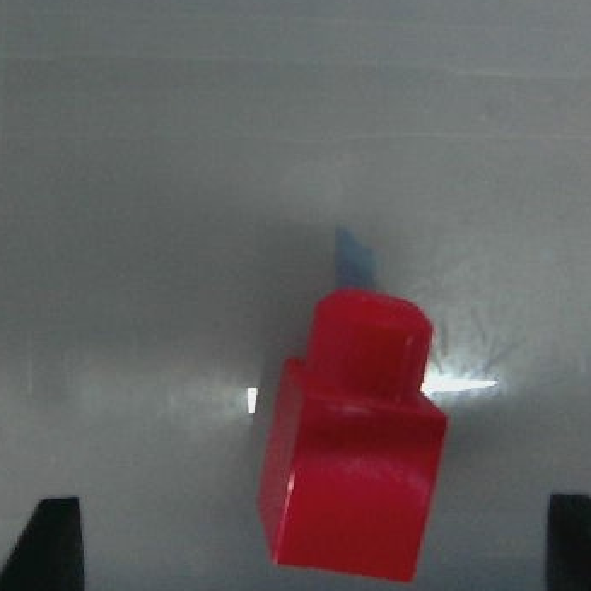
Question: What's the z-distance of the red block @ (351, 451) from the camera?
(a) 31.4 centimetres
(b) 16.6 centimetres
(c) 59.7 centimetres
(d) 8.7 centimetres
Answer: b

Question: Side offset from my fingertips to the red block @ (351, 451)?
Answer: right by 0.7 centimetres

Question: Up-down offset from the TCP line to the red block @ (351, 451), per the wrist camera?
Answer: up by 1.0 centimetres

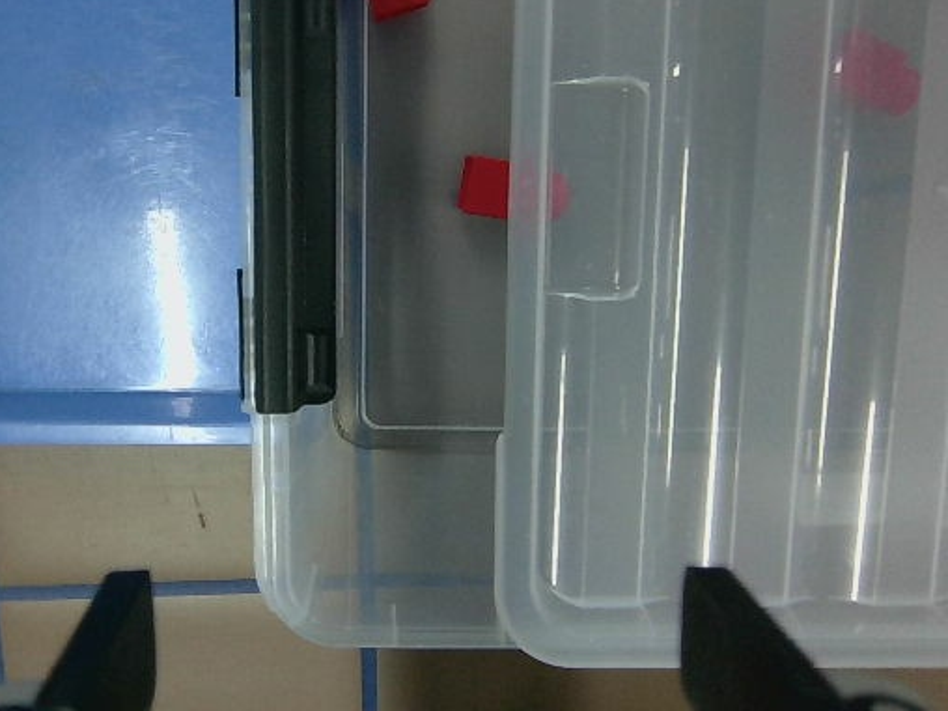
Question: What's the z-distance of the blue tray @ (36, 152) from the camera?
(a) 10.5 centimetres
(b) 22.8 centimetres
(c) 49.7 centimetres
(d) 4.8 centimetres
Answer: c

Question: Side offset from my fingertips to the latch bar?
(a) right by 3.8 centimetres
(b) left by 3.8 centimetres
Answer: b

Question: Up-down offset from the TCP line to the blue tray, per the wrist camera?
(a) up by 8.7 centimetres
(b) down by 8.7 centimetres
Answer: a

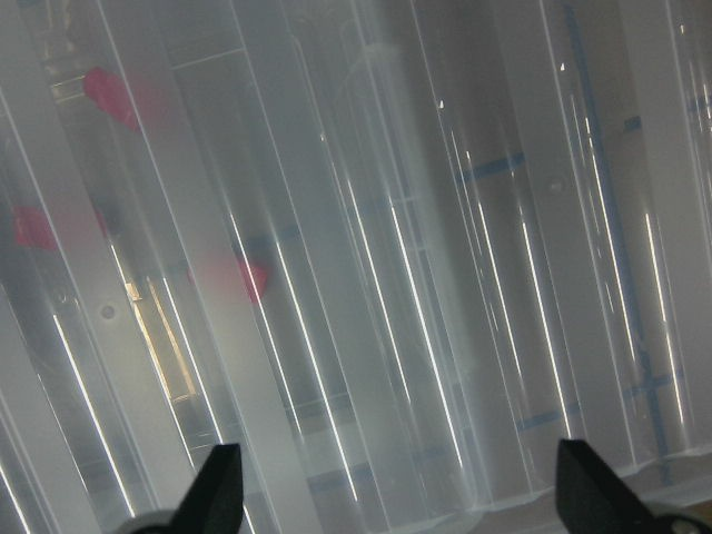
Question: What's the z-distance of the lid @ (389, 279) from the camera?
(a) 45.7 centimetres
(b) 87.7 centimetres
Answer: a

Question: Up-down offset from the TCP line to the lid @ (389, 279), per the wrist camera?
Answer: up by 1.9 centimetres

